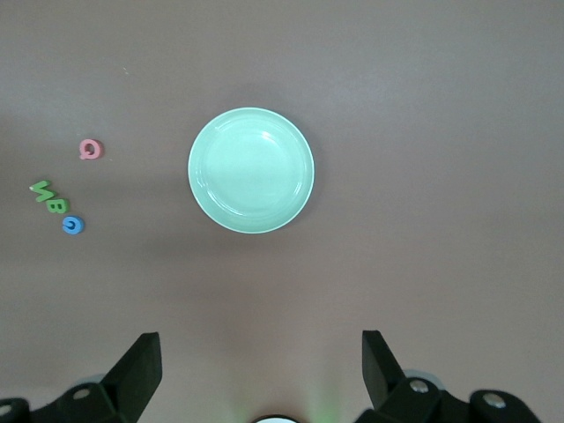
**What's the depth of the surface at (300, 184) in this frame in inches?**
22 in

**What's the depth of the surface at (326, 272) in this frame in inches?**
24 in

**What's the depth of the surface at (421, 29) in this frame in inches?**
20 in

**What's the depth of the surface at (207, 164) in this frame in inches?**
22 in

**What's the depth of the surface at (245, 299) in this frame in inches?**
24 in

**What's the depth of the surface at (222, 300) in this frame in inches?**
24 in

